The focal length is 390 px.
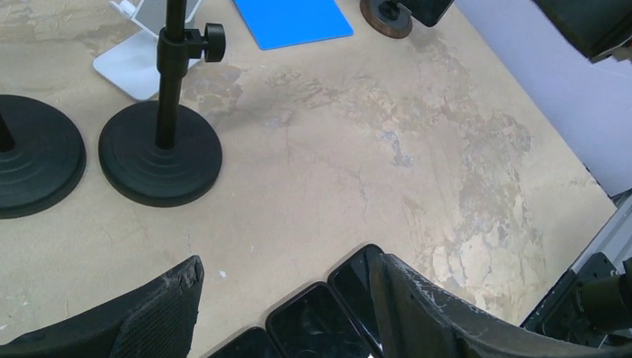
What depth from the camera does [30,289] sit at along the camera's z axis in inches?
11.46

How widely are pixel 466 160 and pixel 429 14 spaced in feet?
0.705

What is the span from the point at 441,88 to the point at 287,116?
0.905 ft

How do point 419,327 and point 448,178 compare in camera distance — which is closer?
point 419,327

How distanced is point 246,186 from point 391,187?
0.181 meters

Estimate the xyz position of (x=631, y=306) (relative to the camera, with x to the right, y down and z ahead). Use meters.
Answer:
(0.364, 0.147, 0.438)

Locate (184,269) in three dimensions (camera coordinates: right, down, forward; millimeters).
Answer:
(-44, 30, 127)

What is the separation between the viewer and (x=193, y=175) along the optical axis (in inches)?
14.48

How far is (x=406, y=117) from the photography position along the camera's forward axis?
54.4 centimetres

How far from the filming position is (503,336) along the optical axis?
0.073 metres

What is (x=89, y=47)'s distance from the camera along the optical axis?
0.405 metres

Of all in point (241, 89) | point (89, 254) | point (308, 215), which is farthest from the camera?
point (241, 89)

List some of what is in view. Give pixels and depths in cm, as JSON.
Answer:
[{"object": "phone stand", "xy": [387, 13], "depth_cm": 61.8}]

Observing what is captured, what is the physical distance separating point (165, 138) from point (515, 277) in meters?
0.446

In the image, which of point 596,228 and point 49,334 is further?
point 596,228

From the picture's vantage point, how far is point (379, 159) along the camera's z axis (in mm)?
489

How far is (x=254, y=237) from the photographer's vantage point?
38.0cm

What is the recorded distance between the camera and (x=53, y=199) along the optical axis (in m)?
0.318
